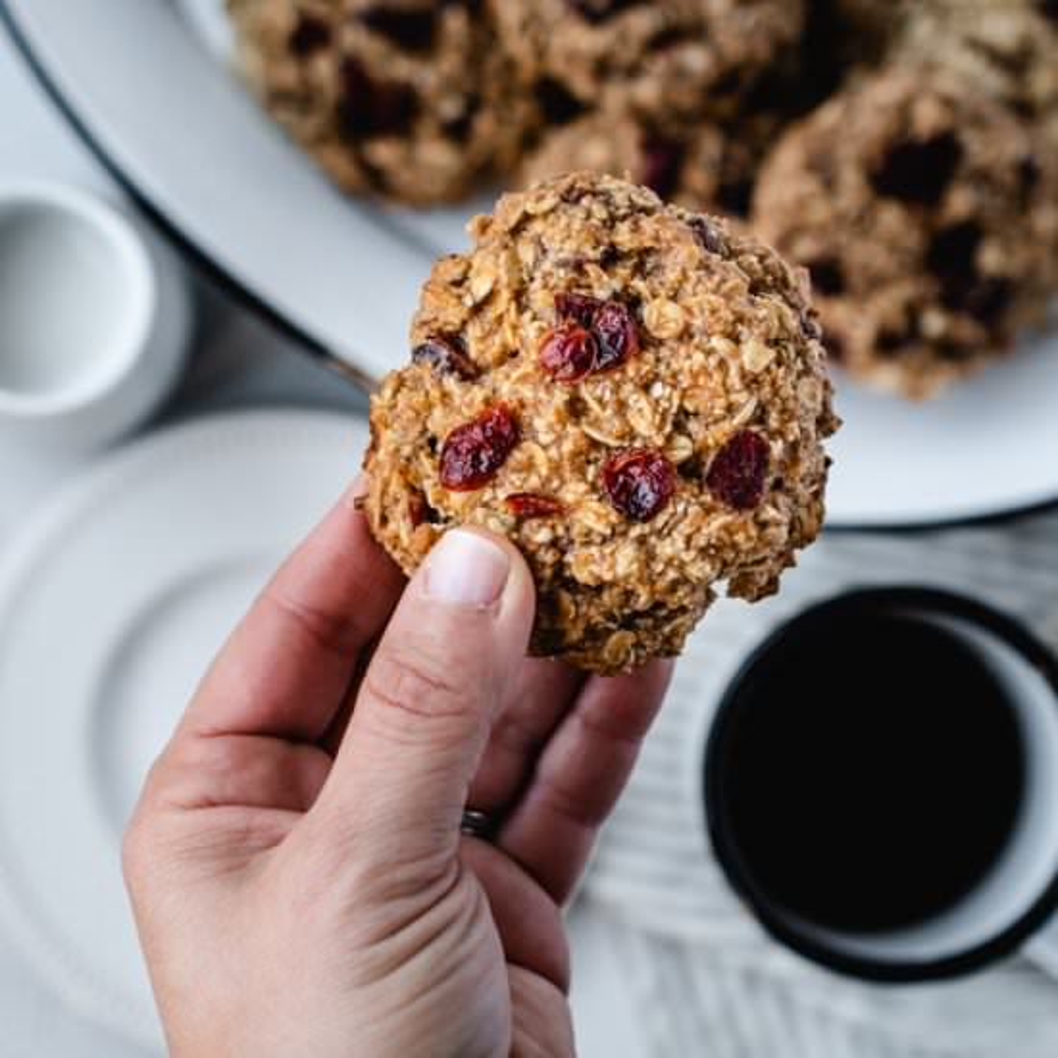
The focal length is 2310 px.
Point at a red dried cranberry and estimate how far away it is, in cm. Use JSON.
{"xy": [478, 449], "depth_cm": 38.2}
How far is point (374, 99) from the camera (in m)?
0.537
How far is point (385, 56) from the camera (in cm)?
53.3
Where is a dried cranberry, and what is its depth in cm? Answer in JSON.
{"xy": [918, 170], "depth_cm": 51.9}
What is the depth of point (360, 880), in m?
0.398
